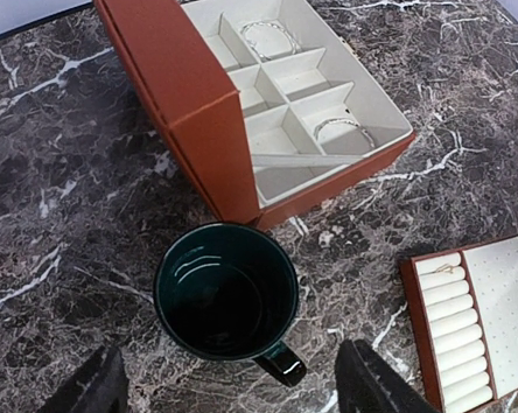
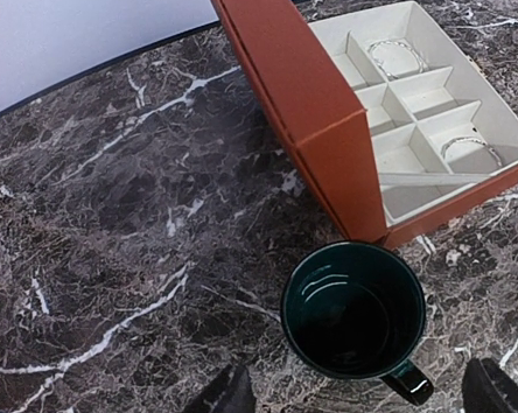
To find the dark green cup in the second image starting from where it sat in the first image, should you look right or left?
right

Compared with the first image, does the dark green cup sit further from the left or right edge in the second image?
left

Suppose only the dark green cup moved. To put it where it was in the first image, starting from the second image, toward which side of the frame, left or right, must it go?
left

